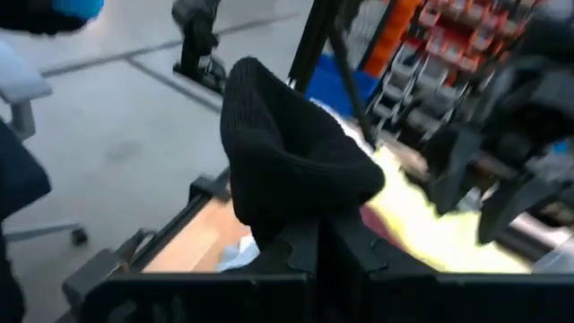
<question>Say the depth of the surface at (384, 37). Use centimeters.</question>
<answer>Roughly 227.5 cm from the viewpoint.</answer>
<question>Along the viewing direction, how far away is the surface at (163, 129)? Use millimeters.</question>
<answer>The camera is 1723 mm from the surface at (163, 129).</answer>
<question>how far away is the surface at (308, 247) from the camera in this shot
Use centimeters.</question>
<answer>Roughly 6.9 cm.</answer>
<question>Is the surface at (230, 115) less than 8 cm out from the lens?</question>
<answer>no</answer>
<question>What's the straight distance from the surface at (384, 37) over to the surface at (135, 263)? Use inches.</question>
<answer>Somewhere around 95.5 in.</answer>
